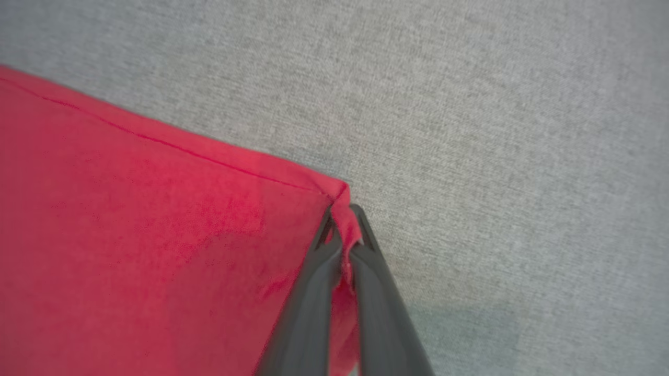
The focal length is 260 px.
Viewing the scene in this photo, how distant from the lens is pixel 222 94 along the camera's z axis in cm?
10.2

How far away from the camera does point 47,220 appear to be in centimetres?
9.5

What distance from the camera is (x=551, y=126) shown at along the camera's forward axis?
112 mm

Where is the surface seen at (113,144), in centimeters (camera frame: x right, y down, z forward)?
(-8.4, -1.6, 9.6)

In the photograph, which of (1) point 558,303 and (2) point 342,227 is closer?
(2) point 342,227

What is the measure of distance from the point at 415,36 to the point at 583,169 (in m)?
0.097

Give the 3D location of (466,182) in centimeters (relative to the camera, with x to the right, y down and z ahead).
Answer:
(5.7, -0.2, 10.9)

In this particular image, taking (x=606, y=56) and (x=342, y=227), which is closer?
(x=342, y=227)

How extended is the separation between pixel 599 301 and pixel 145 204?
202mm

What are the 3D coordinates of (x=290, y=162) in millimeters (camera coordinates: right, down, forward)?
(-17, -10, 101)

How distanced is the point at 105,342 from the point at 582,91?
23.2cm

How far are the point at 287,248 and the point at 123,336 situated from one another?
73 millimetres

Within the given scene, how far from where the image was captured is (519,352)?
111mm

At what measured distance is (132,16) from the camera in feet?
0.330

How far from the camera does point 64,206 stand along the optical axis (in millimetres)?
95

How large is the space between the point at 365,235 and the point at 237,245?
50 millimetres

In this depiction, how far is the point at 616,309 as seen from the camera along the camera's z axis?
0.113 meters

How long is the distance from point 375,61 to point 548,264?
117 mm

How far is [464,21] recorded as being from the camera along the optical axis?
0.365 feet

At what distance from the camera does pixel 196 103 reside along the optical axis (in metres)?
0.102
